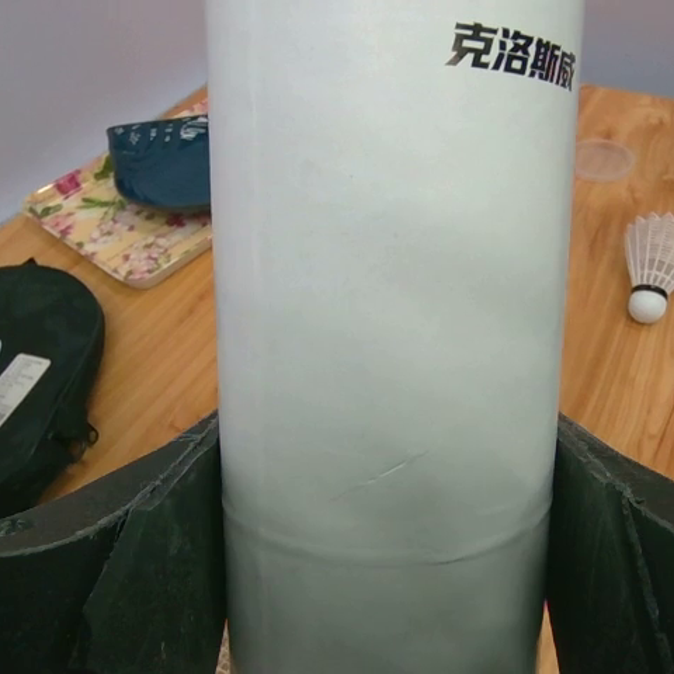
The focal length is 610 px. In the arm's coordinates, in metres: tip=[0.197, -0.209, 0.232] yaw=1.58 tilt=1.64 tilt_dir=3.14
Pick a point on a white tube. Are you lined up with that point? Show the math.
White tube: at (393, 281)
Spot straight below the gripper: (436, 670)
Gap right in the picture ≈ 0.008 m, after correcting for the viewing angle (in raw pixels, the point is left of the landing spot)
Gap up in the picture ≈ -0.026 m, after correcting for the viewing angle (in raw pixels, the point is above the landing spot)
Picture right, in the arm's axes = (cos(yaw), sin(yaw)) = (cos(1.58), sin(1.58)) = (-0.009, 1.000)
Picture up, in the arm's axes = (-sin(yaw), cos(yaw)) = (-1.000, -0.009)
Move = gap right · picture right + gap up · picture up = 0.008 · (-0.009, 1.000) + (-0.026) · (-1.000, -0.009) = (0.026, 0.008) m
Goal = tip + move = (0.197, -0.209) + (0.026, 0.008) = (0.223, -0.201) m
Length of the move = √(0.026² + 0.008²) = 0.027 m
Lined up (within 0.02 m)? 0.027 ≥ 0.02, so no
